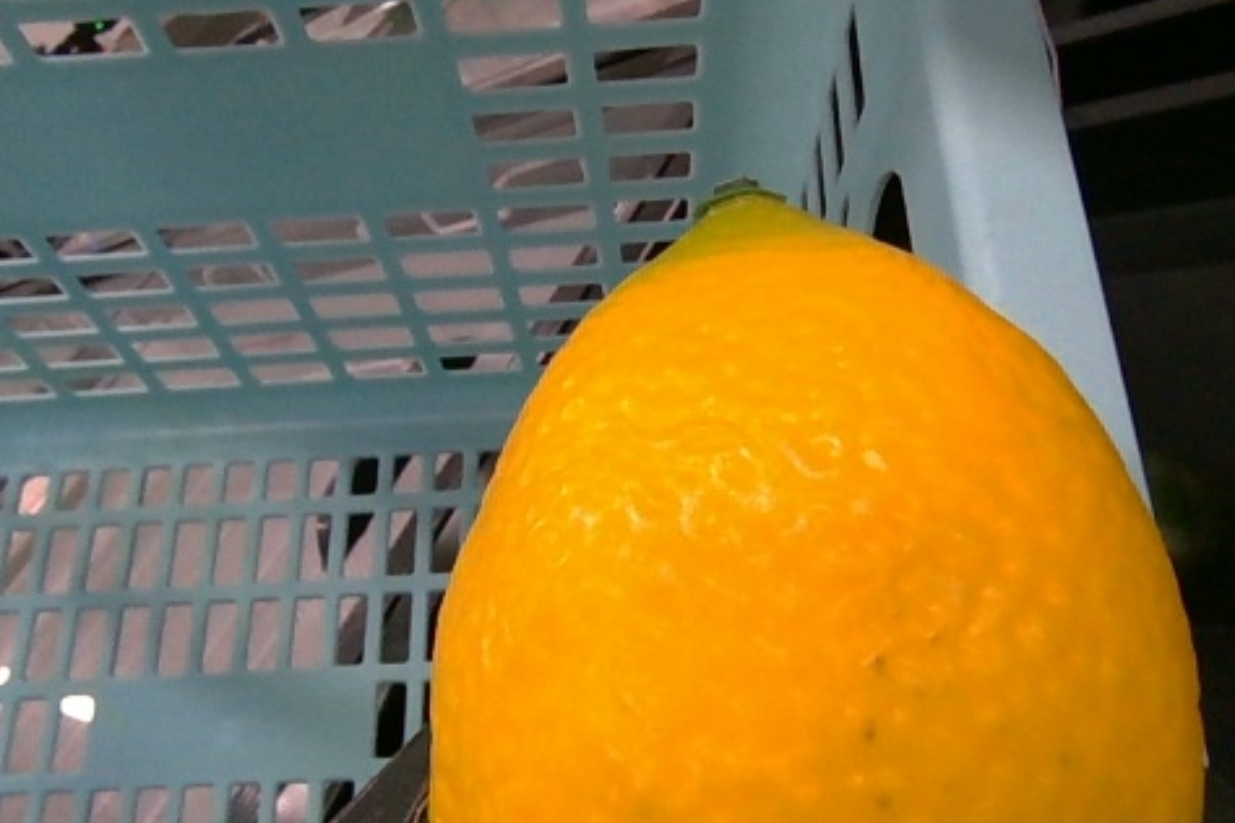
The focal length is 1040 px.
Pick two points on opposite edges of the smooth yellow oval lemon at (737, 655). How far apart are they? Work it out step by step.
True size ≈ 5.4 cm
Opposite edges: (436, 655), (1194, 655)
Size in pixels = 1194 - 436 = 758 px
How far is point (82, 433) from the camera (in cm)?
33.1
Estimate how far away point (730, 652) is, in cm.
6.3
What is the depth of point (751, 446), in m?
0.07
